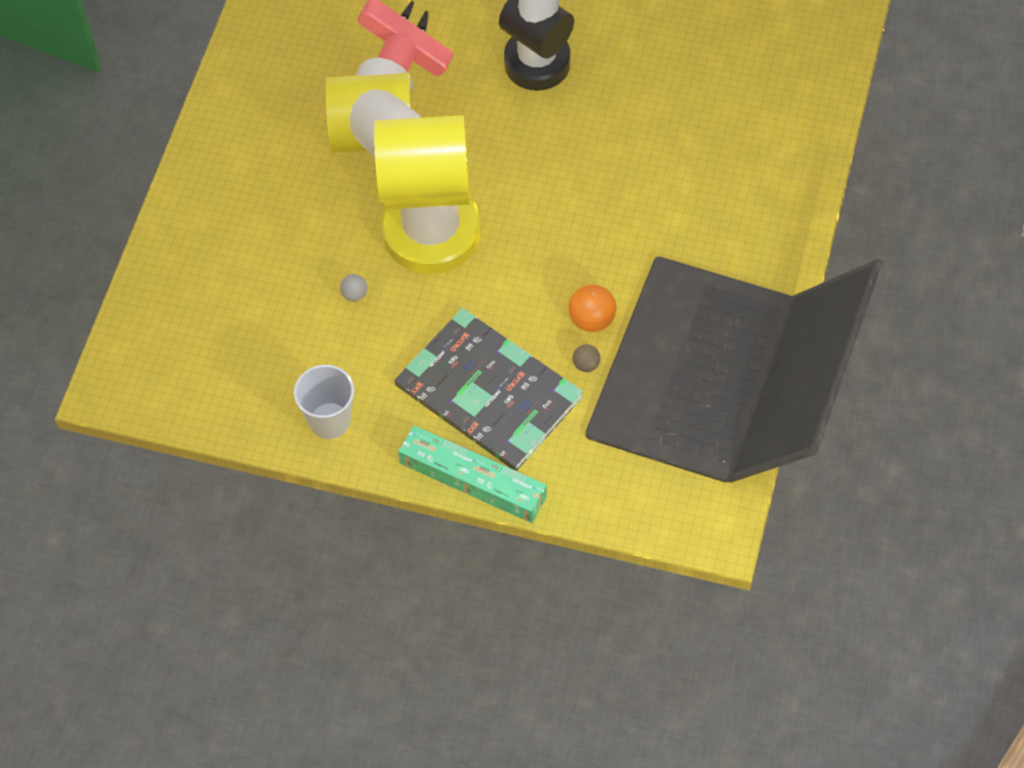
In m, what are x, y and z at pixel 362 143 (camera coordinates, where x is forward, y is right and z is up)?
(3.229, -0.210, 0.338)

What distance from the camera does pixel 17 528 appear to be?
3.983 m

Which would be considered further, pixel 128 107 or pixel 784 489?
pixel 128 107

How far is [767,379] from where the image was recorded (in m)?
3.217

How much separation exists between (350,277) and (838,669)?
1.129 metres

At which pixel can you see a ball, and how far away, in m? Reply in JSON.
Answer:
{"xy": [586, 358], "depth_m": 3.224}

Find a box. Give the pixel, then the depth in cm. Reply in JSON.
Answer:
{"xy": [472, 474], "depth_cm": 313.9}

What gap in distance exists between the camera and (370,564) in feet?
12.910

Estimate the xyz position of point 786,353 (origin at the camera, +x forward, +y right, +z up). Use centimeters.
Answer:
(321.1, 38.4, 4.3)

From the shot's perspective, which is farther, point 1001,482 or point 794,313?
point 1001,482

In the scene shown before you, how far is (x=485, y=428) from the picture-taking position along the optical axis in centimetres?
319.8

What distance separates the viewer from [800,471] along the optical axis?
4.001 meters

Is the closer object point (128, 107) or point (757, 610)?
point (757, 610)

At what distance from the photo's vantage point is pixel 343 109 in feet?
10.700

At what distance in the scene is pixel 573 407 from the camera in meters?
3.228

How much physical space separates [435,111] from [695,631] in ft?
3.304

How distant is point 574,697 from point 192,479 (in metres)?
0.780

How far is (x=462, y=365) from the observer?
3.247 meters

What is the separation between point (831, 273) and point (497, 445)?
1209 millimetres
